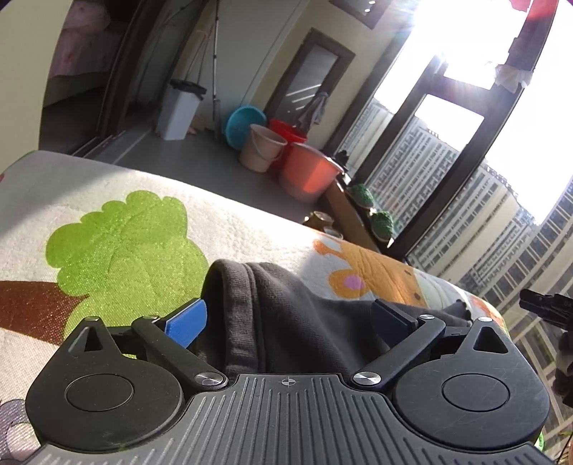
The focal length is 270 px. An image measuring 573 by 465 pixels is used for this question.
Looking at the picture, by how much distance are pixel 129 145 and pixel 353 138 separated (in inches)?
64.15

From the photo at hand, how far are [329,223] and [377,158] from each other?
604 millimetres

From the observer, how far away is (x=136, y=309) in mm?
156

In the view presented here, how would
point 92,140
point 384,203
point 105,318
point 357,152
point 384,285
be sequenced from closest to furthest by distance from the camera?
point 105,318, point 384,285, point 92,140, point 384,203, point 357,152

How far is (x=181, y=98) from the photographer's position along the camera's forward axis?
1.35 metres

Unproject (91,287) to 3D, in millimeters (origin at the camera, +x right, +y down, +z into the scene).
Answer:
(-134, 35, 145)

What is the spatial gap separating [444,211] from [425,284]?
2.875 feet

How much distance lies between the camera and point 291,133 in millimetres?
1889

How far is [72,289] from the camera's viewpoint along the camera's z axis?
0.13 meters

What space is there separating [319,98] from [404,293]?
6.542ft

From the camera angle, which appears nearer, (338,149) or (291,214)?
(291,214)

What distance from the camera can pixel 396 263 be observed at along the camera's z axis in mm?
422

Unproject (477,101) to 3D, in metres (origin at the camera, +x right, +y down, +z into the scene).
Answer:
(0.916, -0.659, 0.938)

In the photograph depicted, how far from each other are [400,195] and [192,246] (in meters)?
1.40

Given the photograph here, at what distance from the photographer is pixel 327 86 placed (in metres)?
1.93

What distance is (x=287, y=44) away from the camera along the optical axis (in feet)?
5.47

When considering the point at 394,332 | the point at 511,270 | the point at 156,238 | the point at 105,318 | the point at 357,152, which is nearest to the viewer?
the point at 394,332

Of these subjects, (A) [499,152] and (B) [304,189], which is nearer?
(A) [499,152]

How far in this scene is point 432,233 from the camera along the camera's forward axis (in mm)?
1149

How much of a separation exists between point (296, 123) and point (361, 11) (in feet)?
3.79

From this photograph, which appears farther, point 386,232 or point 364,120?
point 364,120

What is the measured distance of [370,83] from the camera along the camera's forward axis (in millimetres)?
1900

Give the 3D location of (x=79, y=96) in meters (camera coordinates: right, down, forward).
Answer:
(-1.482, -1.000, 1.269)
